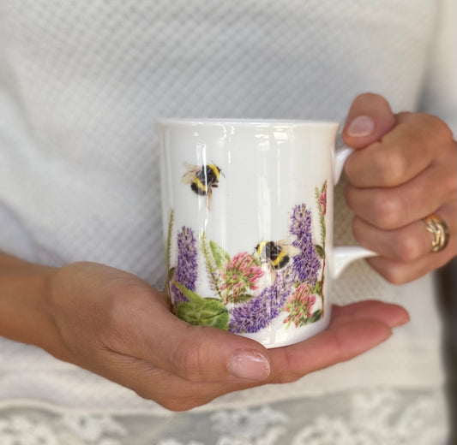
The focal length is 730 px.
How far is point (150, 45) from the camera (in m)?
0.349
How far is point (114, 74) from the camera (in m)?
0.352
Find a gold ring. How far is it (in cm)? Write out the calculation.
Pixel: (437, 232)
Edge pixels: (432, 213), (442, 249)
Span in the image = sqrt((442 - 432)**2 + (249 - 213)**2) = 37 px
Real span ~ 1.7 cm
Distance from the camera = focal length * real span / span in the image = 730 * 1.7 / 37 = 33.5 cm
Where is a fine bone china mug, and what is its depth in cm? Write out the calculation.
Pixel: (251, 225)
Edge pixels: (234, 121), (273, 347)
Span in the image = sqrt((273 - 234)**2 + (347 - 121)**2) = 229 px
Real span ~ 9.4 cm
Distance from the camera = focal length * real span / span in the image = 730 * 9.4 / 229 = 30.0 cm
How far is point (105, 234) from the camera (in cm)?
36.9
